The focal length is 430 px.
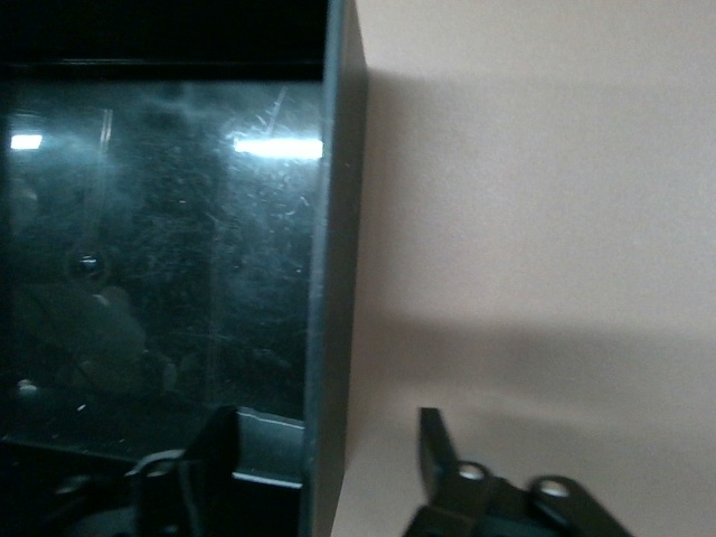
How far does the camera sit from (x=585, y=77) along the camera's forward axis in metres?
0.198

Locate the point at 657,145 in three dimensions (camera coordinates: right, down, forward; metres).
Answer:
(0.134, -0.056, 0.194)

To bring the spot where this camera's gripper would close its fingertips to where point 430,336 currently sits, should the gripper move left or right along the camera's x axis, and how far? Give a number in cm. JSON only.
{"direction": "right", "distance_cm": 4.6}

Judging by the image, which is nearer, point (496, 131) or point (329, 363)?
point (329, 363)

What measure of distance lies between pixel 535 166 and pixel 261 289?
15.1 cm

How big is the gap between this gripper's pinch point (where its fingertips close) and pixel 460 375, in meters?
0.080

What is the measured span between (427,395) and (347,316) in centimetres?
6.5

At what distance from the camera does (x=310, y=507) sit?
134mm

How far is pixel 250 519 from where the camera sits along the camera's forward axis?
198 millimetres

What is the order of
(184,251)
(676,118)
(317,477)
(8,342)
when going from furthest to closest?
(8,342) > (184,251) > (676,118) > (317,477)

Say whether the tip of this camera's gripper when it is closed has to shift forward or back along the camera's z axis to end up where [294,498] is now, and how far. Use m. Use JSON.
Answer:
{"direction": "forward", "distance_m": 0.055}

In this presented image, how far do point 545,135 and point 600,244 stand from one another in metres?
0.057

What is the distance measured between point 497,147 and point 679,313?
0.113 m

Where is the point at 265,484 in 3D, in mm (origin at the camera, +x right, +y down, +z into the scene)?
(-50, 113, 227)

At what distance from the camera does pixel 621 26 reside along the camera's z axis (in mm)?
194

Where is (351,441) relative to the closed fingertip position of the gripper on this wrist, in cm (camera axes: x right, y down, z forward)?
(0.6, 3.0, 6.3)

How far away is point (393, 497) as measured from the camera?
22.5 centimetres

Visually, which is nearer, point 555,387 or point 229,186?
point 555,387

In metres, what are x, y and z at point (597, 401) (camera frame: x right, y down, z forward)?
(0.113, 0.062, 0.204)

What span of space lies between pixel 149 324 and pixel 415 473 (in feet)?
0.548

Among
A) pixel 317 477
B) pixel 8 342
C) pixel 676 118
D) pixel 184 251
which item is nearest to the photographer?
pixel 317 477

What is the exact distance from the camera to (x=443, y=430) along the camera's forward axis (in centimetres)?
13.6

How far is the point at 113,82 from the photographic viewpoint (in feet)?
0.783

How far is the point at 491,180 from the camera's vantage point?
0.683 feet

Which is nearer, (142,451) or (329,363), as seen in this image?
(329,363)

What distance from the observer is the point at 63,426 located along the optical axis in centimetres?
25.4

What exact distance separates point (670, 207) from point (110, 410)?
1.024 feet
